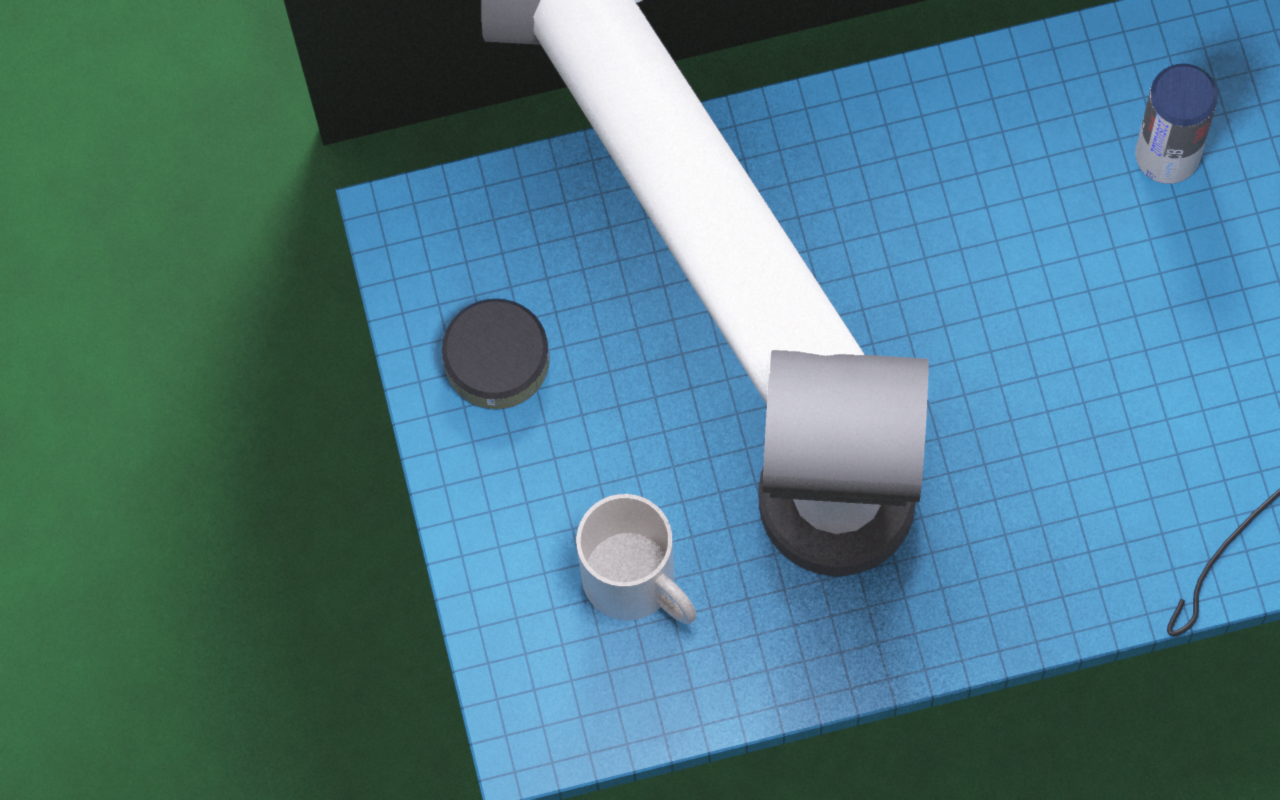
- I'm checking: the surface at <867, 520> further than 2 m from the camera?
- yep
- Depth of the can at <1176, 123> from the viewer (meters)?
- 3.12 m
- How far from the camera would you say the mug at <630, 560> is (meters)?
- 3.15 m
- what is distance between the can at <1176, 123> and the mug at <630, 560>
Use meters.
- 0.55 m
